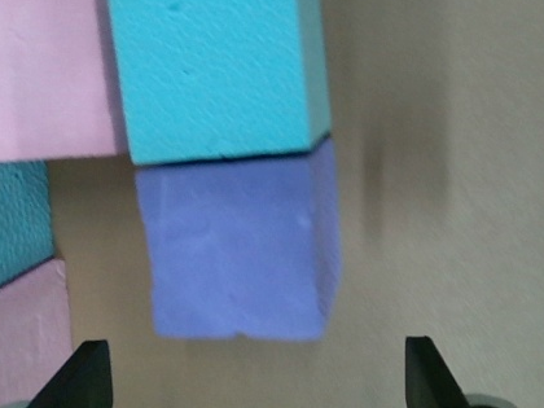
Along the camera's left-right direction, which way would the pink block seen at x=27, y=42 have to move to get farther from the purple block seen at x=244, y=236: left or right?
Left.
Going sideways from the right border of the picture to the pink block seen at x=27, y=42, would the path cross the light blue cube seen at x=220, y=56's horizontal position?
Yes.
If objects in the photo were listed from top to bottom, which of the pink block seen at x=27, y=42 or the purple block seen at x=244, y=236 would come later?
The purple block.
If objects in the photo were listed from top to bottom, which of the light blue cube seen at x=220, y=56 or the purple block seen at x=244, y=236 would come earlier?
The light blue cube.
